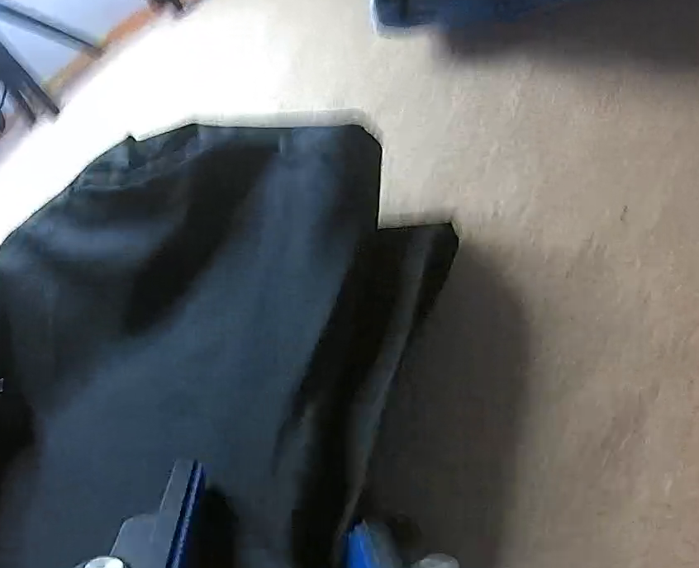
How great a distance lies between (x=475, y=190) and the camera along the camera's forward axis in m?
0.187

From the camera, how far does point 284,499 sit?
0.327ft

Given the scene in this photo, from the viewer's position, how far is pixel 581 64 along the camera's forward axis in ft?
0.640

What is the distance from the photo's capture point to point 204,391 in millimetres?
128

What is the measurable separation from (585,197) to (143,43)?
44.2cm

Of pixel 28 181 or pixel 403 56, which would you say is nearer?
pixel 403 56

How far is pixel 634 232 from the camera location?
152mm

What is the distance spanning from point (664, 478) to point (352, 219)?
11.2cm

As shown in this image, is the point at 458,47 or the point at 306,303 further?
the point at 458,47

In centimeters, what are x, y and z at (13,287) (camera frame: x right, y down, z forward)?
(-12.5, -0.1, 16.3)

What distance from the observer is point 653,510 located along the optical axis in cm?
11.0

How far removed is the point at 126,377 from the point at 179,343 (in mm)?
22

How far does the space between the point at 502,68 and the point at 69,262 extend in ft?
0.653

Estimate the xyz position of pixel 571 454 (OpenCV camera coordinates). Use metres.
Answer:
(0.064, 0.045, 0.129)

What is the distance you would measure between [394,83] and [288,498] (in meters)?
0.200

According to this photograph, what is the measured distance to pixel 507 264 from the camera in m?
0.167

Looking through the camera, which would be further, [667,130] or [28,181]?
[28,181]

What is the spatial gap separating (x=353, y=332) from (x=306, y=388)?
1.9cm

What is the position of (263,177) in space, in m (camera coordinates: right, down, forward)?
(-0.026, -0.034, 0.156)

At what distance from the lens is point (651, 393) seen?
12.6cm

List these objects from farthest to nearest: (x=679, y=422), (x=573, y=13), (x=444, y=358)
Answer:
(x=573, y=13), (x=444, y=358), (x=679, y=422)

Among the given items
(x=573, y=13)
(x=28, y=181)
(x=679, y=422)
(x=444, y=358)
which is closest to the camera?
(x=679, y=422)

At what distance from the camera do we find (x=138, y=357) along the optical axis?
0.473 feet
